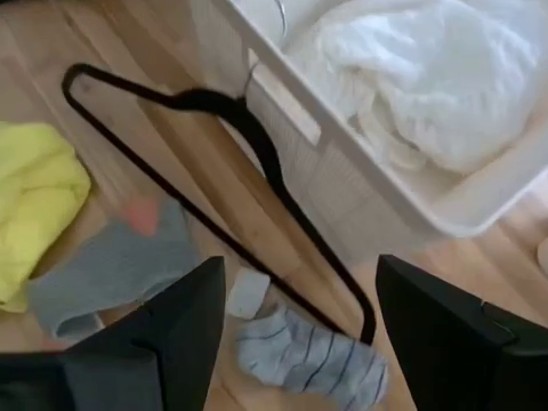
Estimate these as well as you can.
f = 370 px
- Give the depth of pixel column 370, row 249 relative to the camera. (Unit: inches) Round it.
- 12 inches
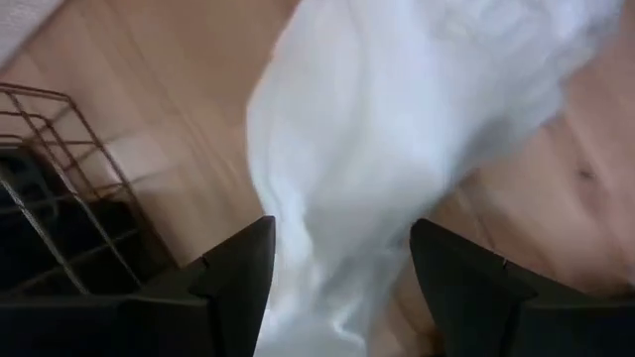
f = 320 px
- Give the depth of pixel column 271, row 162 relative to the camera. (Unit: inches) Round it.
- 7 inches
